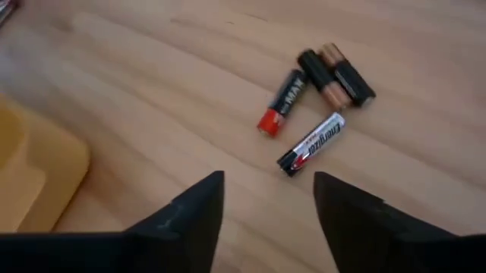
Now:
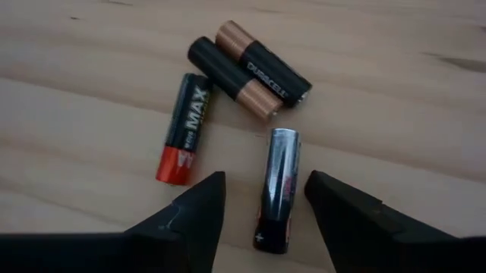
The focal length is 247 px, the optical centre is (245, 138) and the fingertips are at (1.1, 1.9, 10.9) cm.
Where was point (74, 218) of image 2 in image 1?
[198, 140]
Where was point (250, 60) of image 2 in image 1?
[337, 70]
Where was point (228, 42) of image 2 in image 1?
[327, 56]
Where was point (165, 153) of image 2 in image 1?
[267, 112]
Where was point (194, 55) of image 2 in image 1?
[301, 59]
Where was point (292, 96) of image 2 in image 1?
[359, 97]
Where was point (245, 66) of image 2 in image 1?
[333, 72]
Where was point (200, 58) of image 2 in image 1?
[304, 61]
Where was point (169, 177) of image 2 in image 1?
[266, 127]
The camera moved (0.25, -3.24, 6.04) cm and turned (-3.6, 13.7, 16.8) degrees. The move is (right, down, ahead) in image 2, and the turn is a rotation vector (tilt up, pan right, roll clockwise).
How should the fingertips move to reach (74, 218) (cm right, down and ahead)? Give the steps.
Match in image 1: (198, 140)
Lens distortion: small
Without the rotation = (198, 140) rotated by (3.6, -13.7, -16.8) degrees = (134, 148)
Disparity in y = 148 - 218 = -70 px
Pixels from centre = 148 - 138 = 10 px
Depth = (focal length × move down - pixels from centre × move ahead) / disparity = (247 × (-3.24) - 10 × 6.04) / (-70) = (-800.28 - 60.4) / (-70) = -860.68 / (-70) = 12.3 cm
Right of the camera = (x - centre x) × depth / focal length = (74 - 245) × 12.3 / 247 = -8.5 cm
Down from the camera = (y - centre y) × depth / focal length = (218 - 138) × 12.3 / 247 = 4.0 cm
From the fingertips = (right, down, depth) - fingertips = (-8.5, 4.0, 12.3) - (1.1, 1.9, 10.9) = (-9.6, 2.1, 1.4) cm
Would the fingertips close on that exact spot? no
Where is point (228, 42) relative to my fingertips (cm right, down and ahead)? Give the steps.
Match in image 1: (327, 56)
Lens distortion: small, but there's too little parallax to triangulate reliably
Depth by eye ≈ 11.0 cm
Right of the camera = (x - centre x) × depth / focal length = (228 - 245) × 11.0 / 247 = -0.8 cm
Down from the camera = (y - centre y) × depth / focal length = (42 - 138) × 11.0 / 247 = -4.3 cm
From the fingertips = (right, down, depth) - fingertips = (-0.8, -4.3, 11.0) - (1.1, 1.9, 10.9) = (-1.9, -6.2, 0.1) cm
Would the fingertips close on that exact spot? no
